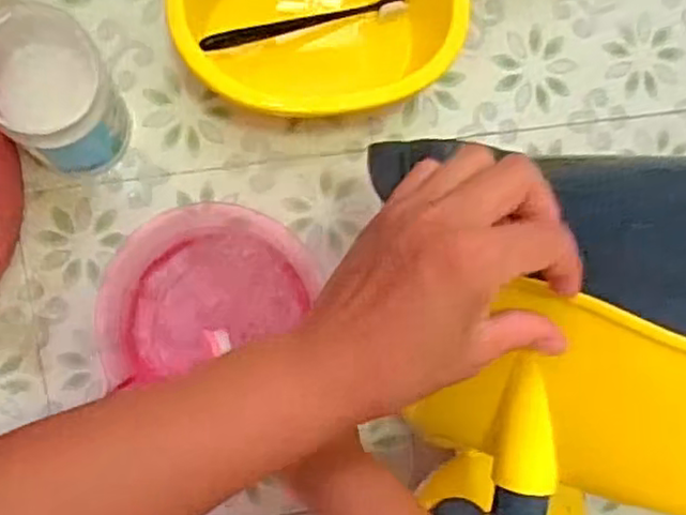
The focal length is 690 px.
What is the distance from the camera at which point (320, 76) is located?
58.1cm

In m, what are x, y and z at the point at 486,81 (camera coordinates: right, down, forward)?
(0.123, -0.146, 0.643)

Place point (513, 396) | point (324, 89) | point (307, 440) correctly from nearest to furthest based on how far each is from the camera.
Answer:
point (307, 440)
point (513, 396)
point (324, 89)

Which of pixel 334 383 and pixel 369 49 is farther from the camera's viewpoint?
pixel 369 49

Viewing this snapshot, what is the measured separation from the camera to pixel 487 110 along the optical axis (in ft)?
2.10

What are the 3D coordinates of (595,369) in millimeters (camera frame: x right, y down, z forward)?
(120, 55, 332)

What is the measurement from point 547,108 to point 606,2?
109mm

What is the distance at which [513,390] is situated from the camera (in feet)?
1.14

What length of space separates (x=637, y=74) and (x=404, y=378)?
514 mm

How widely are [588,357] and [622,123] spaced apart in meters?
0.39

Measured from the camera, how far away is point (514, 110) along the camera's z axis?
2.123 ft

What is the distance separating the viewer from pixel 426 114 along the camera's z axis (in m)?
0.63

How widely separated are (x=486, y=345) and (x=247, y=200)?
34.5cm

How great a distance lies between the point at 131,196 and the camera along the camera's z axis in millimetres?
578

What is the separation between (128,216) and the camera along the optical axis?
574mm

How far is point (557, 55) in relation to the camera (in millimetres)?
659

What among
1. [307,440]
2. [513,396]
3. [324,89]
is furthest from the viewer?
[324,89]

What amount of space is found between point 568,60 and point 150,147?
1.226 feet

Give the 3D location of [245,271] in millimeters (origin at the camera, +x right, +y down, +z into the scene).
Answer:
(-75, 13, 532)

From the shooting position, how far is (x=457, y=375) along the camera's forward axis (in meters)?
0.28

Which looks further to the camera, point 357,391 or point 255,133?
point 255,133

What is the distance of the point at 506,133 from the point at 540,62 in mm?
67
